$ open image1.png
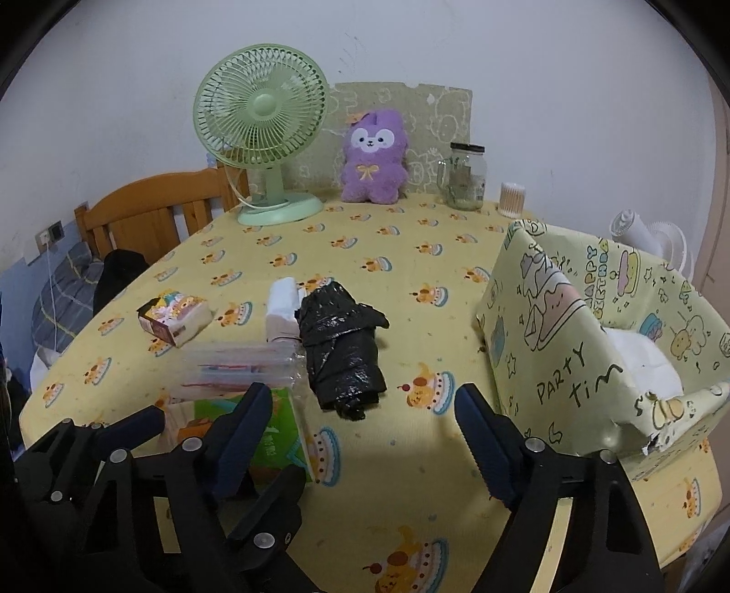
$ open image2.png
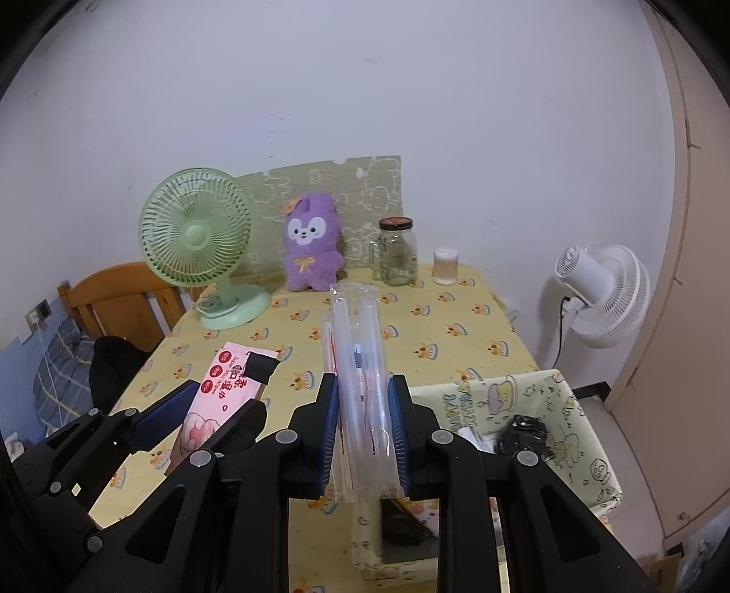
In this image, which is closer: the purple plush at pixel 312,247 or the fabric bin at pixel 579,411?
The fabric bin.
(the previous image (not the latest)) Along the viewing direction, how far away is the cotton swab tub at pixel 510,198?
485 mm.
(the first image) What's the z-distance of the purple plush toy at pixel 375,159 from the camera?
495 mm.
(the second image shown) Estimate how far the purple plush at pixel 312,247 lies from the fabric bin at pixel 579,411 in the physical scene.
548 mm.
